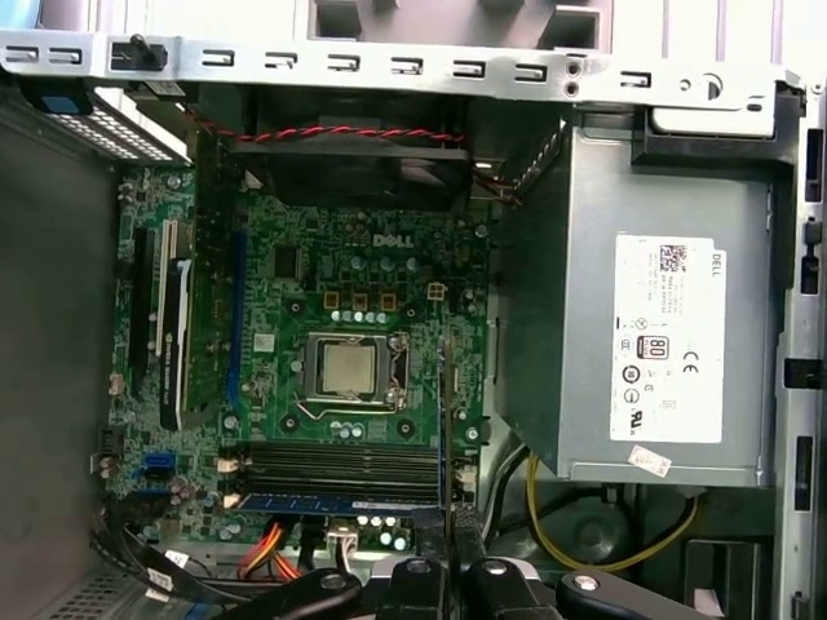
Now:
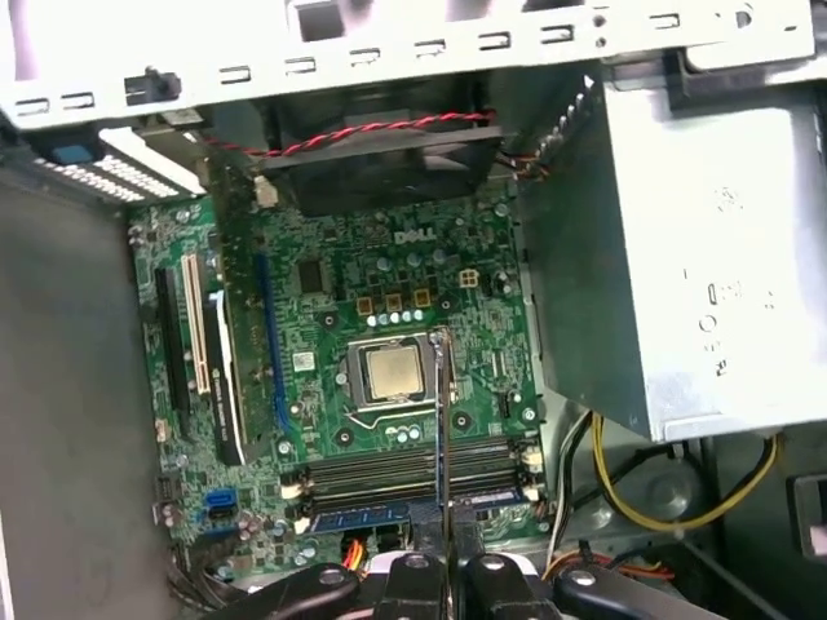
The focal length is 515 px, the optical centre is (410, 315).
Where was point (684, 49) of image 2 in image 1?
[650, 108]
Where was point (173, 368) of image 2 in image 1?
[136, 326]
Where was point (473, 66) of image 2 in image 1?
[445, 89]
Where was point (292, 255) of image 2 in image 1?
[272, 238]
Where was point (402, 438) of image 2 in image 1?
[344, 434]
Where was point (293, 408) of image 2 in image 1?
[245, 386]
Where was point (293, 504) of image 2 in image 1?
[228, 478]
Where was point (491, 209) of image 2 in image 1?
[472, 229]
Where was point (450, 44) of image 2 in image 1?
[427, 64]
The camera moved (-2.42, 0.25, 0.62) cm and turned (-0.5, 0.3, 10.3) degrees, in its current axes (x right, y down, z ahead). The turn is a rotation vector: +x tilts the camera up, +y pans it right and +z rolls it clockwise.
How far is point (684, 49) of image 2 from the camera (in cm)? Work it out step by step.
Same point in image 1: (650, 108)
Lens distortion: small
Corrected for the turn = (650, 108) rotated by (0.5, -0.3, -10.3) degrees = (606, 64)
Parallax in x = 606 − 684 = -78 px
Pixels from centre = 606 − 410 = 196 px
Depth = (focal length × move right − pixels from centre × move ahead) ÷ parallax = (515 × (-2.42) − 196 × 0.62) ÷ (-78) = (-1246.3 − 121.52) ÷ (-78) = -1367.82 ÷ (-78) = 17.5 cm
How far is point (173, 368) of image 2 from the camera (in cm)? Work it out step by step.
Same point in image 1: (136, 326)
Lens distortion: small
Corrected for the turn = (136, 326) rotated by (0.5, -0.3, -10.3) degrees = (139, 371)
Parallax in x = 139 − 173 = -34 px
Pixels from centre = 139 − 410 = -271 px
Depth = (focal length × move right − pixels from centre × move ahead) ÷ parallax = (515 × (-2.42) − (-271) × 0.62) ÷ (-34) = (-1246.3 − (-168.02)) ÷ (-34) = -1078.28 ÷ (-34) = 31.7 cm
